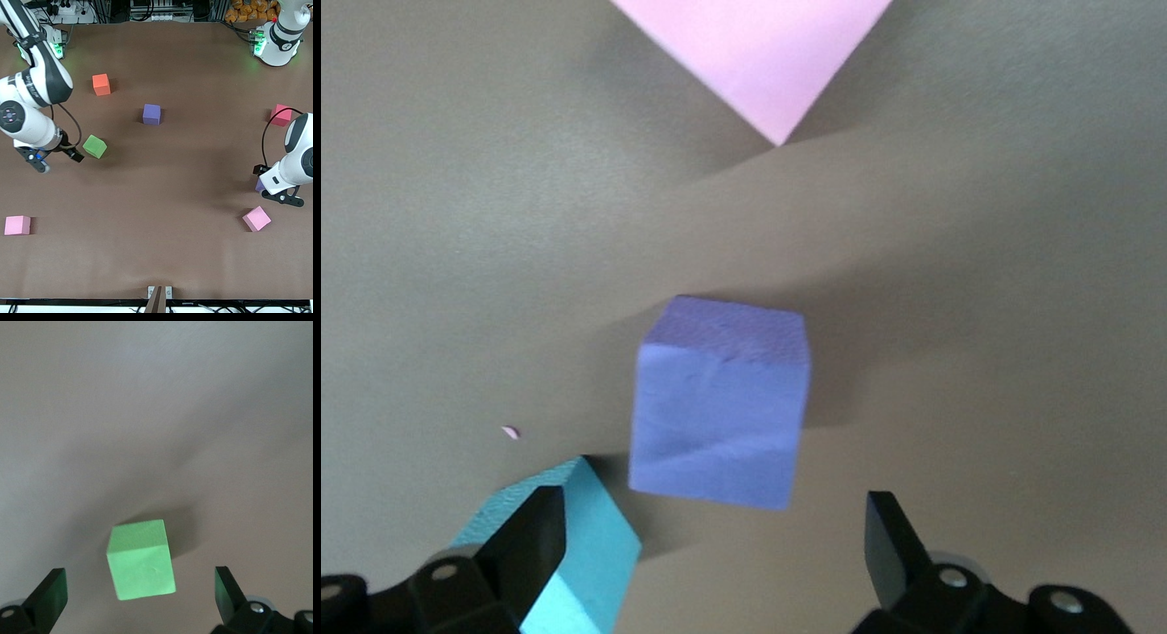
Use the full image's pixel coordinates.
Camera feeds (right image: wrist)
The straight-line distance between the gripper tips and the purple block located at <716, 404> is 36 mm.
